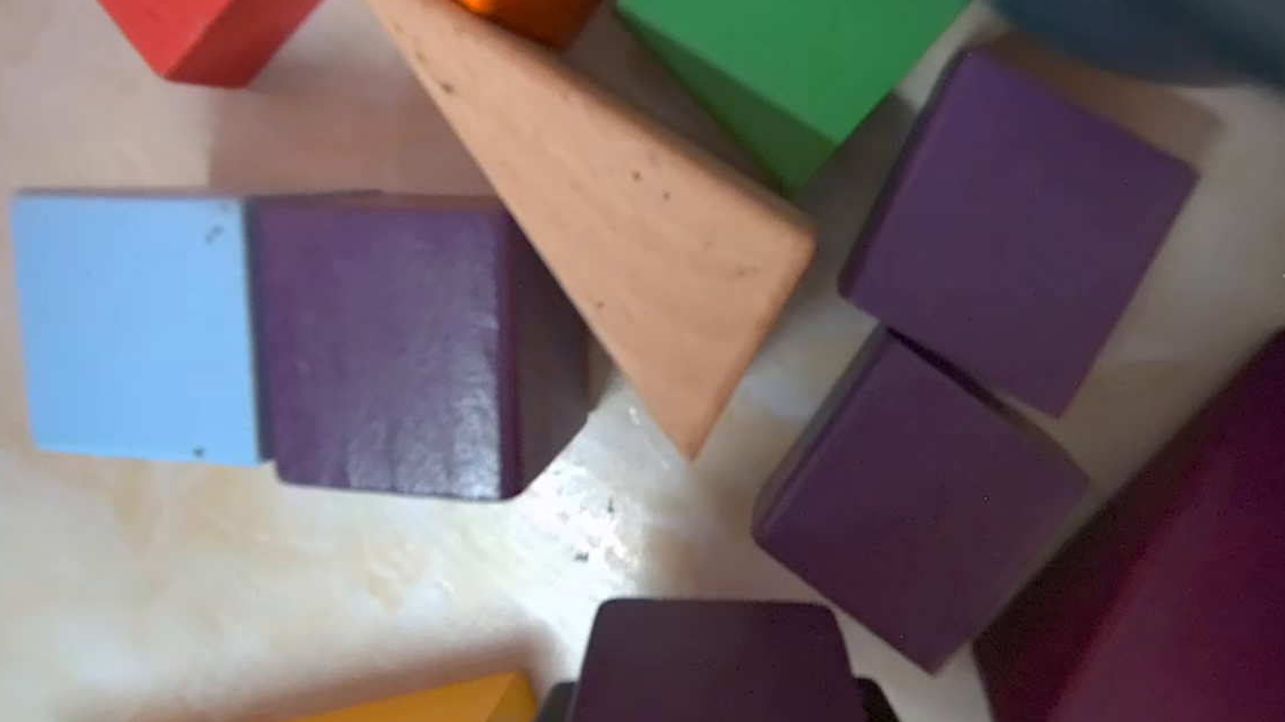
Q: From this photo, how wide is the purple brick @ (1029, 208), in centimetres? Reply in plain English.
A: The width across the purple brick @ (1029, 208) works out to 3.0 centimetres.
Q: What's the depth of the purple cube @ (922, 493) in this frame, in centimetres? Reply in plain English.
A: Relative to the camera, the purple cube @ (922, 493) sits at a depth of 9.3 centimetres.
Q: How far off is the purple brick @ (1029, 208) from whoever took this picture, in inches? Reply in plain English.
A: From where the picture was taken, the purple brick @ (1029, 208) is about 3.4 inches away.
